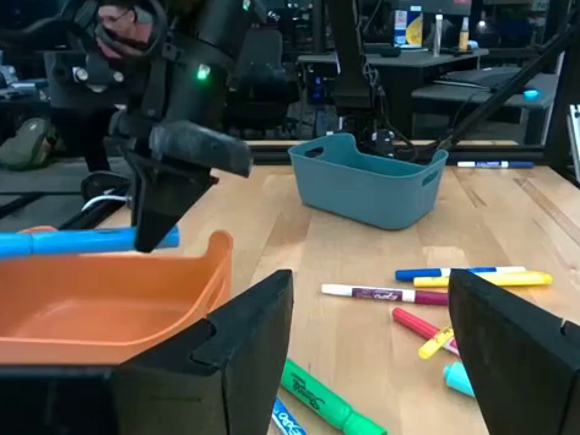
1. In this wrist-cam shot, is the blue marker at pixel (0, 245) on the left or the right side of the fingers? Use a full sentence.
The lateral correction needed for the blue marker at pixel (0, 245) is to the left.
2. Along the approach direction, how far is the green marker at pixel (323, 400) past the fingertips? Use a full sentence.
Measured along the approach axis, the fingertips are short of the green marker at pixel (323, 400) by 11.1cm.
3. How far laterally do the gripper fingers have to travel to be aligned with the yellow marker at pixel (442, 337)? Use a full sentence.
I need to move sideways to line up with the yellow marker at pixel (442, 337), and the move is 7.1cm to the right.
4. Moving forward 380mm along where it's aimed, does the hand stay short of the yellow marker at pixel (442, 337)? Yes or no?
no
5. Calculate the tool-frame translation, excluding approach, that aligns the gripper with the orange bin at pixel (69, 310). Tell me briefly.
Move the gripper 26.4cm to the left and 15.2cm down.
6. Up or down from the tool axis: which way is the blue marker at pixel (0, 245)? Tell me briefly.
The gripper should go down.
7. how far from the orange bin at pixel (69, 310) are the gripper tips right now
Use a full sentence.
The orange bin at pixel (69, 310) is located 37.6cm from the end effector's fingertips.
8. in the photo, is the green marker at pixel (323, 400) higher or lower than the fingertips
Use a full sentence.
In the photo, the green marker at pixel (323, 400) appears lower than the fingertips.
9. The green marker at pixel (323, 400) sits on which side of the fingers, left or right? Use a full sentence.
In the photo, the green marker at pixel (323, 400) is found to the left of the gripper.
